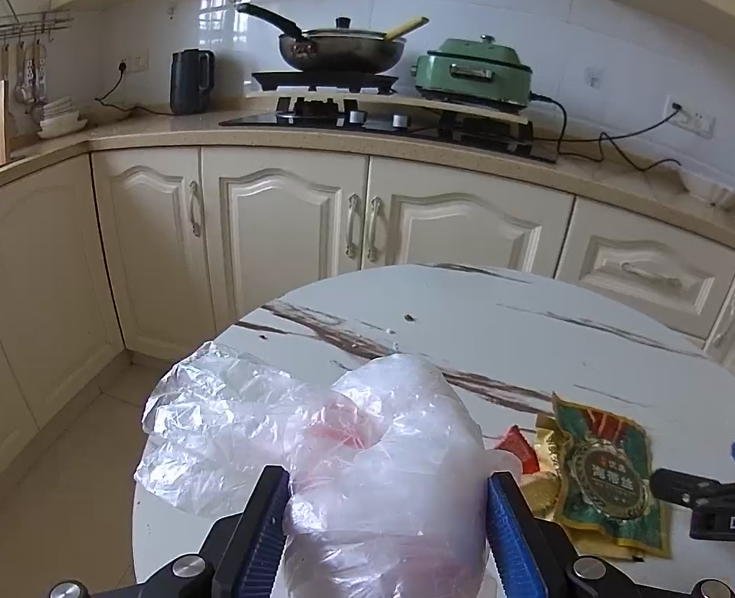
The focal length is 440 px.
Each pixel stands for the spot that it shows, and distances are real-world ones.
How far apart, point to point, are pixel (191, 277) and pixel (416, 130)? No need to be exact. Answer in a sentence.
The actual distance between pixel (191, 277) and pixel (416, 130) is close to 696 mm.

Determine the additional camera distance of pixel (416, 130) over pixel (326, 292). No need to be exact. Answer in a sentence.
The distance from the camera to pixel (416, 130) exceeds that to pixel (326, 292) by 551 mm.

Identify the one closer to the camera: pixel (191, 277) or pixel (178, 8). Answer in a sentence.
Between pixel (191, 277) and pixel (178, 8), the one more in the foreground is pixel (191, 277).

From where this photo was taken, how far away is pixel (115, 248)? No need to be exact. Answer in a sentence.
The distance between the lens and pixel (115, 248) is 1225 mm.

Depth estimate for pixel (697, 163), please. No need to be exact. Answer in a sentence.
Along the camera's viewing axis, pixel (697, 163) is 1161 mm out.

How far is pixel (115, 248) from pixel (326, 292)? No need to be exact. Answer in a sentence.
The real-world distance between pixel (115, 248) and pixel (326, 292) is approximately 1054 mm.

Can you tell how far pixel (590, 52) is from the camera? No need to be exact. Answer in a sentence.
Pixel (590, 52) lies at roughly 1147 mm from the camera.

